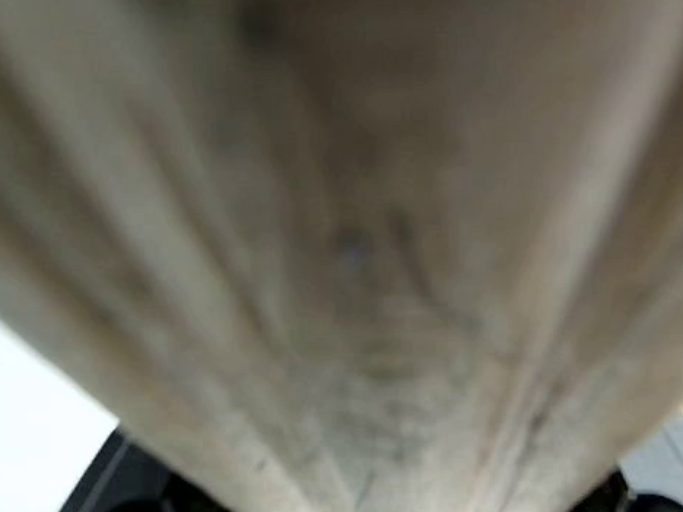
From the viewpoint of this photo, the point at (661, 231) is 4.1 cm away.
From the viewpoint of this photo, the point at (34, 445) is 20.9 cm away.
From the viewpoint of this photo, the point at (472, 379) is 4.9 cm away.
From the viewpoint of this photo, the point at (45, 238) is 4.9 cm away.
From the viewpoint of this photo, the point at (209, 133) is 4.2 cm away.
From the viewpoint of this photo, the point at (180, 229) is 4.5 cm away.
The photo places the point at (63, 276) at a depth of 5.0 cm.
